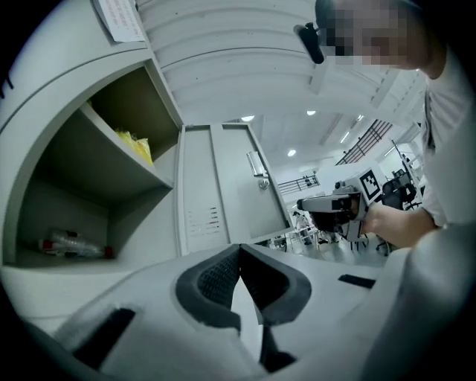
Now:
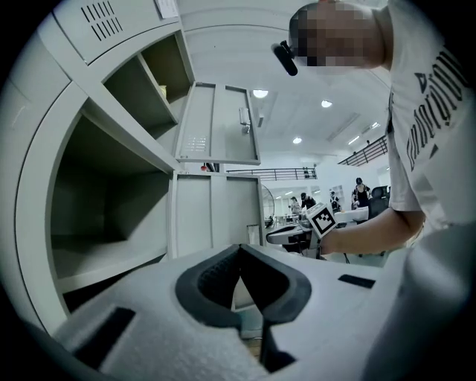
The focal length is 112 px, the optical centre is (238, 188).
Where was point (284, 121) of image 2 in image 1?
[275, 138]
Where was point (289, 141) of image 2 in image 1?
[284, 155]
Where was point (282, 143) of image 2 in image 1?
[278, 159]
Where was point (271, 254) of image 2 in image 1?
on the gripper
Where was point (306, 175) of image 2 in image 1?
[308, 184]
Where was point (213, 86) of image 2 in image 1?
[208, 128]
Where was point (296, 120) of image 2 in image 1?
[286, 133]
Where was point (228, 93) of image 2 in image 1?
[228, 133]
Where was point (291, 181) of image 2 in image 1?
[295, 193]
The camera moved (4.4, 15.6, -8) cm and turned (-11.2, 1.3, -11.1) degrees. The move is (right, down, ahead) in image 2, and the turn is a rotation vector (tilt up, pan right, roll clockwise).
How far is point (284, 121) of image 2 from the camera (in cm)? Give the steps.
Match in image 1: (275, 138)
Lens distortion: too large to triangulate
Depth ~ 438.0 cm
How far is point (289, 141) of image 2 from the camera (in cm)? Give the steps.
Match in image 1: (284, 155)
Lens distortion: too large to triangulate
Depth ~ 570.3 cm
